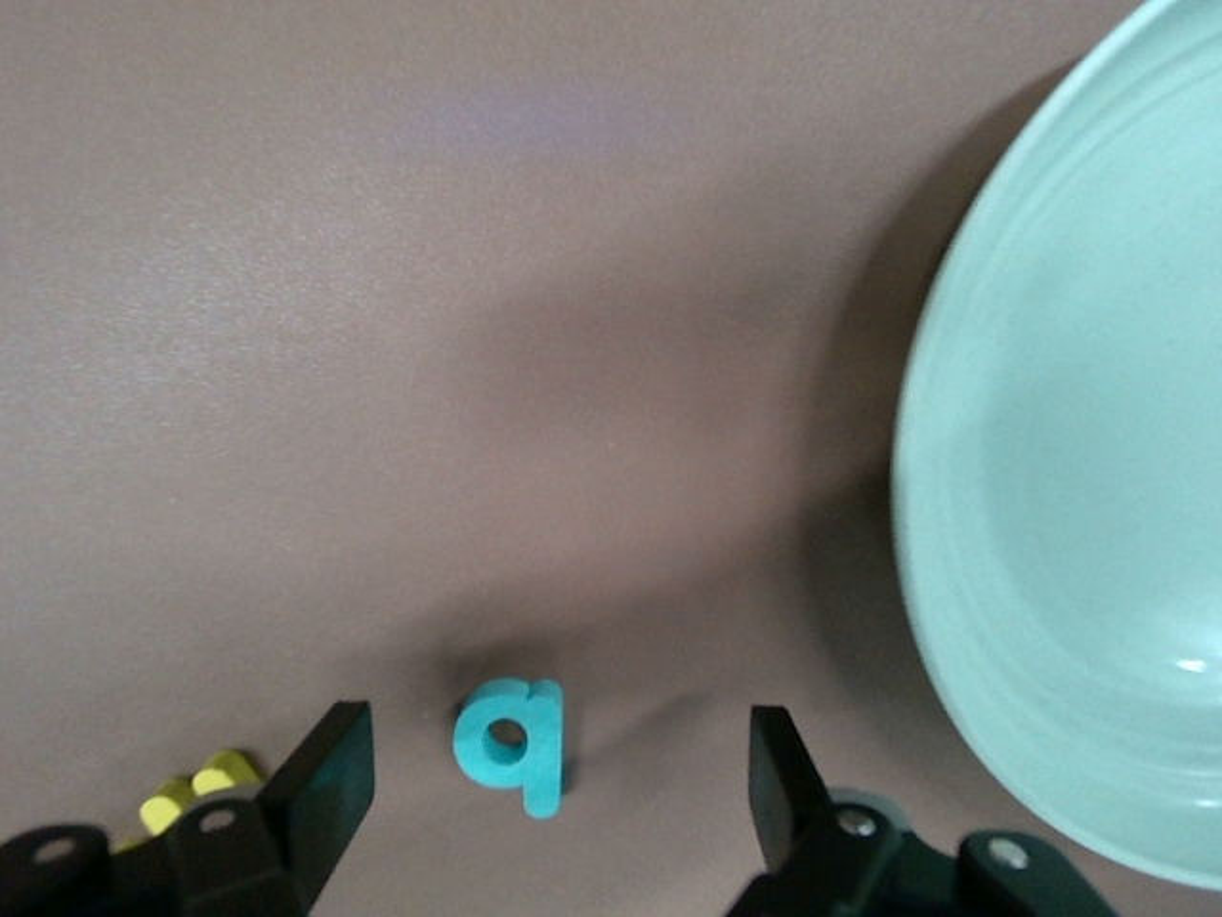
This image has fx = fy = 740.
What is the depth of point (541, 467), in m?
0.160
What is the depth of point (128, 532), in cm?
16.0
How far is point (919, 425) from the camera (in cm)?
13.3
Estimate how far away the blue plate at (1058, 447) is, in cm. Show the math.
Physical span ≈ 14.5 cm
Opposite edges: (1057, 88), (1057, 828)
Apparent span = 828 - 88 = 740 px
Depth = focal length × physical span / apparent span = 740 × 14.5 / 740 = 14.5 cm
